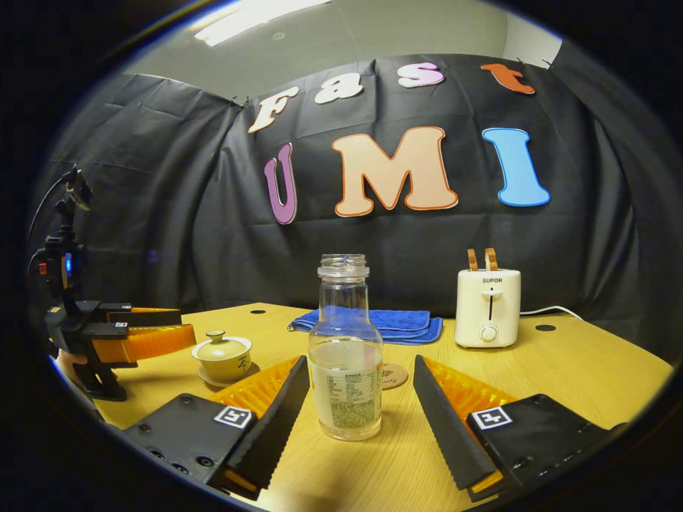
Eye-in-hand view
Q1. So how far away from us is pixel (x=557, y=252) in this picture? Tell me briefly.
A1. Somewhere near 16.0 in.

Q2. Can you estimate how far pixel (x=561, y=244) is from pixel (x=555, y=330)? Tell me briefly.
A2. My estimate is 10.7 in.

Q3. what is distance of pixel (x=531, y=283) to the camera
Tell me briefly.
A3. 17.6 in, roughly.

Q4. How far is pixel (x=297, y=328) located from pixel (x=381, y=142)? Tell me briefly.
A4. About 25.8 in apart.

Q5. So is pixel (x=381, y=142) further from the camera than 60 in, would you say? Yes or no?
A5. no

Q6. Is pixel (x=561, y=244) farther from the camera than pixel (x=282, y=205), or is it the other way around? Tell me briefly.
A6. Pixel (x=282, y=205) is the farther one.

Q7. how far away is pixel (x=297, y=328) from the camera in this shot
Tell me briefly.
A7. Roughly 20.7 in.

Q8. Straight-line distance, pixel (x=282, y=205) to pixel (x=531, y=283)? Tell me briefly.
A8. 34.6 in

